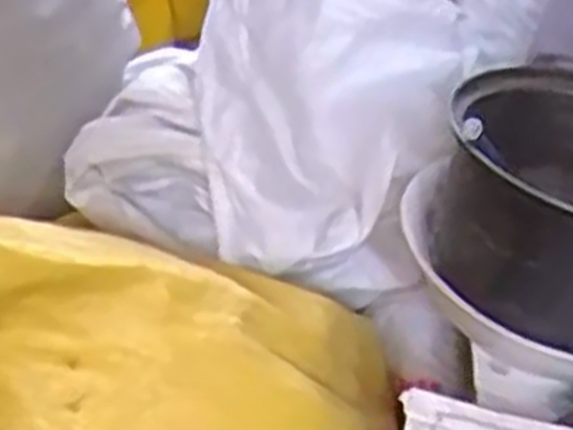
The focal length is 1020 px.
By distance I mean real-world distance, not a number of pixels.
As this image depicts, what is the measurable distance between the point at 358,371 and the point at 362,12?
0.223 m

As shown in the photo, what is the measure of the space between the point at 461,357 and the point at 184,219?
0.646 feet

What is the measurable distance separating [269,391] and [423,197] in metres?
0.166

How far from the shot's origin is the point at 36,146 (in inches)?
24.25

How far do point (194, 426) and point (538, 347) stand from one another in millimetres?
175

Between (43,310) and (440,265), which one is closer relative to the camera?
(43,310)

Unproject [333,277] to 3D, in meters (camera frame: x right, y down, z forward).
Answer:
(0.032, 0.043, 0.700)

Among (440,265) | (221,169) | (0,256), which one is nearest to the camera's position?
(0,256)

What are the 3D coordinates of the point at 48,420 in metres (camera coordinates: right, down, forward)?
(-0.112, 0.097, 0.489)

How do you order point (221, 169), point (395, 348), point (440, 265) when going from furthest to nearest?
1. point (395, 348)
2. point (221, 169)
3. point (440, 265)

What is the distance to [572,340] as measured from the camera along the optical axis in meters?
0.503

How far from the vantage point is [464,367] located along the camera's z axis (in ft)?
2.082

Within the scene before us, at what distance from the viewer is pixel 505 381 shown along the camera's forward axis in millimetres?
584

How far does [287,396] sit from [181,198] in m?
0.178

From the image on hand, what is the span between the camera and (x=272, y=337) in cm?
54.4

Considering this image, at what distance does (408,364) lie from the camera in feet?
2.169

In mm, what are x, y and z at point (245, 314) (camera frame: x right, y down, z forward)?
(-21, 52, 532)

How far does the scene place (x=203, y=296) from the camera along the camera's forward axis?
520mm

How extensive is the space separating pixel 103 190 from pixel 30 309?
14.3cm

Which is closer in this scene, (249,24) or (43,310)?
(43,310)

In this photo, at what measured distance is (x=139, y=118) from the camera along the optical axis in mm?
627

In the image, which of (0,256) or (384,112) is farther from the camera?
(384,112)

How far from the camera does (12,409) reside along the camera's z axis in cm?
48.7
